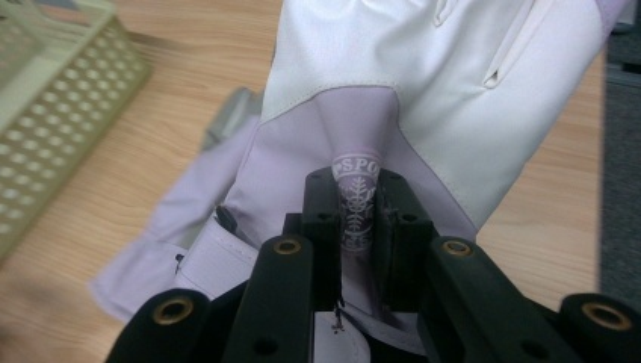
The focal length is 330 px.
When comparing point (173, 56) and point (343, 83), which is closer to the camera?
point (343, 83)

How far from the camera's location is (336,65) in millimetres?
99

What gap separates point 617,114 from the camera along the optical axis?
934mm

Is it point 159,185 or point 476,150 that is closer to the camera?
point 476,150

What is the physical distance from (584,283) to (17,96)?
63.1 cm

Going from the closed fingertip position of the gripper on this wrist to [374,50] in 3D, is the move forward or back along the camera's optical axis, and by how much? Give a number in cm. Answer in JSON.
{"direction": "back", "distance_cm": 1.8}

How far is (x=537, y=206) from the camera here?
0.863ft

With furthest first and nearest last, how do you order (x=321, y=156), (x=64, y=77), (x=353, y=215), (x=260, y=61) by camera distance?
1. (x=260, y=61)
2. (x=64, y=77)
3. (x=321, y=156)
4. (x=353, y=215)

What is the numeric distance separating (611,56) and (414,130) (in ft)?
4.303

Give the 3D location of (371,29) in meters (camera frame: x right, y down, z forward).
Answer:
(0.015, -0.044, 0.096)

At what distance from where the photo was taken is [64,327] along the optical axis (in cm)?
27.3

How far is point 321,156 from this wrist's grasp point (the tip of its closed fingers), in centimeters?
1.8

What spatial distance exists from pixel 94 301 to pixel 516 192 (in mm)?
368

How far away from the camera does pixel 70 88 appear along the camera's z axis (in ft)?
1.034

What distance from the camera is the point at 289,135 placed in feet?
0.384

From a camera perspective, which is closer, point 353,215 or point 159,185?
point 353,215

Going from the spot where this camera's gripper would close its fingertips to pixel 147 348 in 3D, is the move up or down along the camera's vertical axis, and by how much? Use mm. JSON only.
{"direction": "down", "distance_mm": 18}

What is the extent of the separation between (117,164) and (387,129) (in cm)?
33.6

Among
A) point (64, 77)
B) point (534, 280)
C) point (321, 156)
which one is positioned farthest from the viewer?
point (64, 77)

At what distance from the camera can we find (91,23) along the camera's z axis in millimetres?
367

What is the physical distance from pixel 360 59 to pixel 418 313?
0.071m

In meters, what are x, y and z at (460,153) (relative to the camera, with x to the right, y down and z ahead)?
(0.052, -0.010, 0.122)

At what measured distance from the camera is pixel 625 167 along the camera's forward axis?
0.866m

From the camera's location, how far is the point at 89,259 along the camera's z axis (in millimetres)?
298

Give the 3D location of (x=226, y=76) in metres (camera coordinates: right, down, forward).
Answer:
(-0.109, -0.121, 0.380)

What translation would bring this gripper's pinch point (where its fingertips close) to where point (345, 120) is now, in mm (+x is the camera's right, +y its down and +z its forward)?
(-1, -25, -14)

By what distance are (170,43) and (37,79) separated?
18.3 cm
